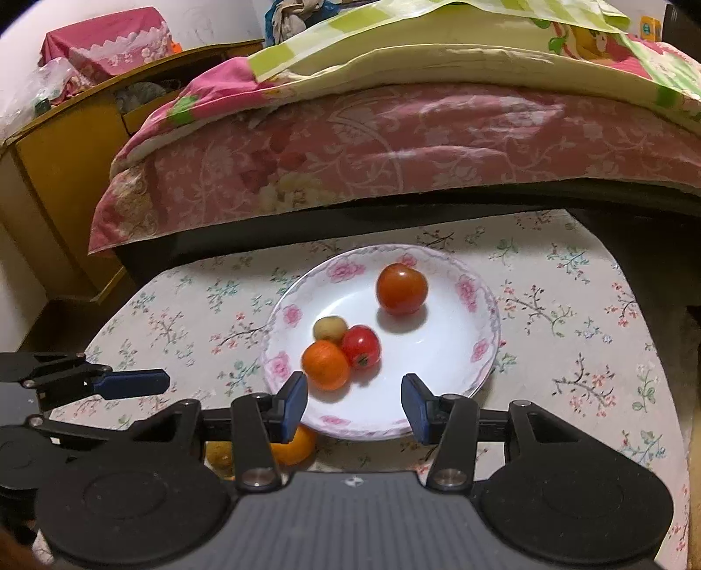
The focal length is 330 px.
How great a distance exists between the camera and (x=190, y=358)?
0.983 ft

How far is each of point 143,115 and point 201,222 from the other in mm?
744

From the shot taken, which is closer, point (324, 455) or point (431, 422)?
point (431, 422)

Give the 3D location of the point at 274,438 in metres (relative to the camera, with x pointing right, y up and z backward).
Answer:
(-0.024, -0.042, -0.094)

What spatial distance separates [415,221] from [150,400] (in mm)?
326

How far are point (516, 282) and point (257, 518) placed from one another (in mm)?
293

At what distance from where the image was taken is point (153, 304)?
37.3cm

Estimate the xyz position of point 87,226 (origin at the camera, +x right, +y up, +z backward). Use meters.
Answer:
(-0.697, 0.205, -0.625)

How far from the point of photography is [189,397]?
26.7 cm

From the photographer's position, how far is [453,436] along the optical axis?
7.3cm

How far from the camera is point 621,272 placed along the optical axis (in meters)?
0.249

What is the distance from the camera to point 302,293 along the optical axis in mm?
290

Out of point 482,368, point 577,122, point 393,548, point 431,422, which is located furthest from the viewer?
point 577,122

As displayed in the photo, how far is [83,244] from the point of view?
621mm

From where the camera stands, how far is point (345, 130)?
0.285 metres

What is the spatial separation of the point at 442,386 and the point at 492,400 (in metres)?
0.039

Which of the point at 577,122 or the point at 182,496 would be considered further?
the point at 577,122

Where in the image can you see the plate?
[438,394]
